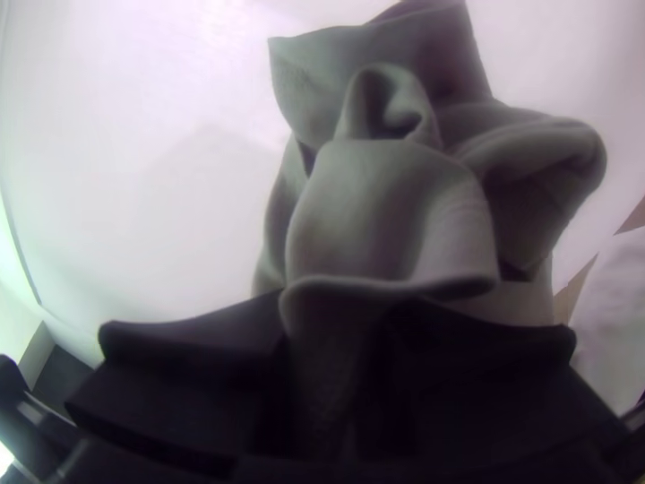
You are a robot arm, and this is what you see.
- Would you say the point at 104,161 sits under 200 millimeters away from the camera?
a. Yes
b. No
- b
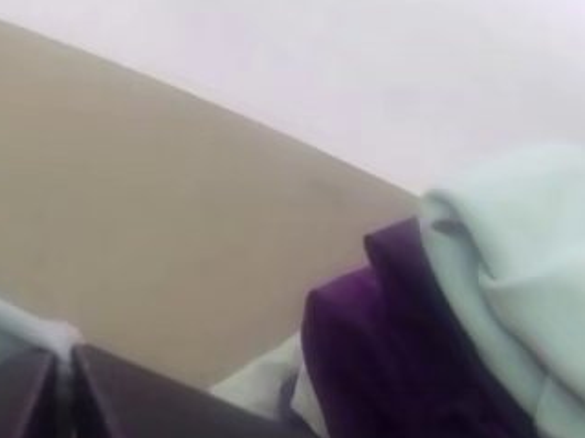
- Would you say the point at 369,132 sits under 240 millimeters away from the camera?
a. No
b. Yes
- a
